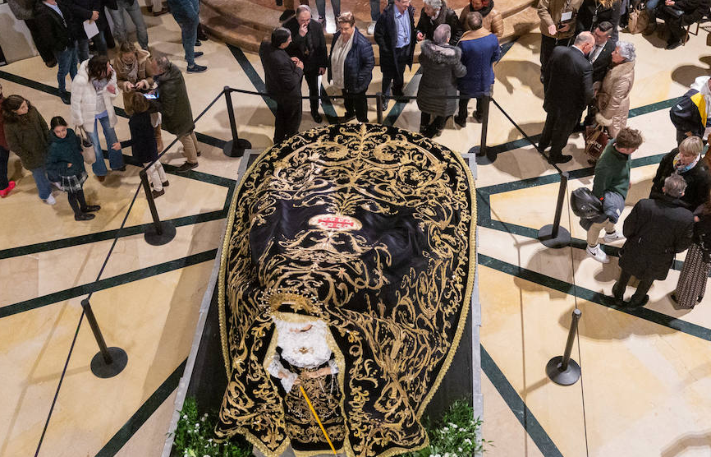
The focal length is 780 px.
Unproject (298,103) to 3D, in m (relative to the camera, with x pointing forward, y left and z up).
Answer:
(7.05, 0.52, 1.14)

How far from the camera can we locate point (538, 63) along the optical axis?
8.64 metres

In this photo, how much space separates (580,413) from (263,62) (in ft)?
12.6

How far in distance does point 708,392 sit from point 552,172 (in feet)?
8.17

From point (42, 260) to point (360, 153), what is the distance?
2882 mm

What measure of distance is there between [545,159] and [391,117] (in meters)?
1.63

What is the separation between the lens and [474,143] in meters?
7.54

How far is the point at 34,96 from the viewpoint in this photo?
28.0ft

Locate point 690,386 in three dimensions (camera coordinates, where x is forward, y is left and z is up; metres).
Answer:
(5.50, -2.33, -1.09)

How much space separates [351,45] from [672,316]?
3.47 metres

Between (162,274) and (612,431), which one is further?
(162,274)

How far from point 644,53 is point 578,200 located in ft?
11.5

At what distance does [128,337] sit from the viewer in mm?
6032

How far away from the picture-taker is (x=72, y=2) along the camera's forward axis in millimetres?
8088

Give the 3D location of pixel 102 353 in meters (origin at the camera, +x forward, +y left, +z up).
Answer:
(5.79, 1.85, -0.90)

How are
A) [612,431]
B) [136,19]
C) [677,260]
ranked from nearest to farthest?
[612,431] → [677,260] → [136,19]

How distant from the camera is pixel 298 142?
664cm

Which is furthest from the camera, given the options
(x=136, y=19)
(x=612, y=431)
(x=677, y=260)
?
(x=136, y=19)

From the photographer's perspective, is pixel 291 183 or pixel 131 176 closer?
pixel 291 183

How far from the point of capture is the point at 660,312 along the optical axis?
19.6 ft

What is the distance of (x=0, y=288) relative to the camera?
6.48 meters

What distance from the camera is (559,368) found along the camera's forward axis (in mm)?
5605
